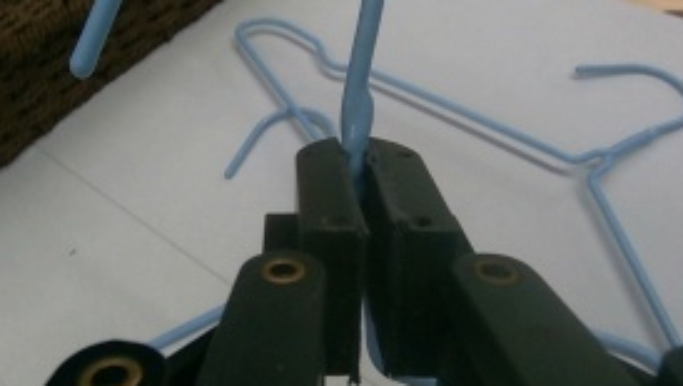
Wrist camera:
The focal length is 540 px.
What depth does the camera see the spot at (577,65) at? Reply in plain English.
From the viewpoint of this photo, the spot at (577,65) is 32.7cm away.
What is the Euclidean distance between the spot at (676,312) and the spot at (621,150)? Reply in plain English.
The spot at (676,312) and the spot at (621,150) are 8.5cm apart.
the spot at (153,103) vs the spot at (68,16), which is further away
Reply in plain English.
Of the spot at (153,103) and the spot at (68,16), the more remote from the camera is the spot at (153,103).
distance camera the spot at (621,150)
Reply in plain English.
The camera is separated from the spot at (621,150) by 28.9cm.
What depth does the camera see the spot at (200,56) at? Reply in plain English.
The spot at (200,56) is at a depth of 33.9cm.
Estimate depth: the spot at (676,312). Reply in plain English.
The range from the camera to the spot at (676,312) is 24.4cm.
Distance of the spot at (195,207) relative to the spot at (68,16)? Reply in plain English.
The 3D distance between the spot at (68,16) and the spot at (195,207) comes to 12.4cm.
